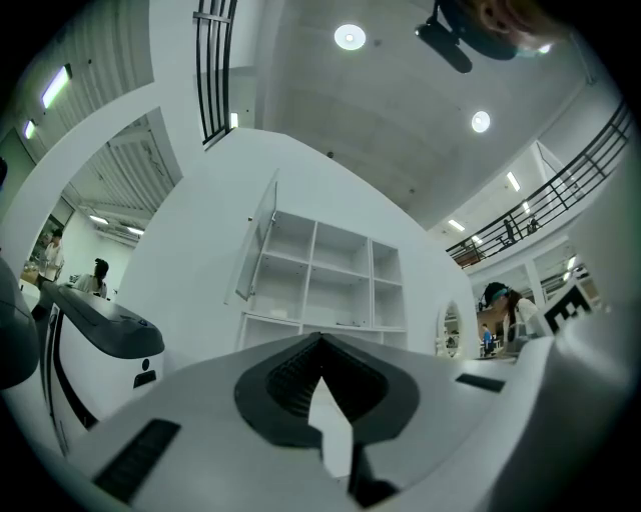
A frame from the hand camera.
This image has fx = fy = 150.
Operator: At which pixel can you see a shelf, and how far away, in meters? Not visible? Then just say "unknown".
Robot: [322, 276], 1.00m
Operator: Is the spot at [453, 319] nearer the camera than the spot at [436, 271], or is it the reverse?
Robot: the spot at [453, 319]
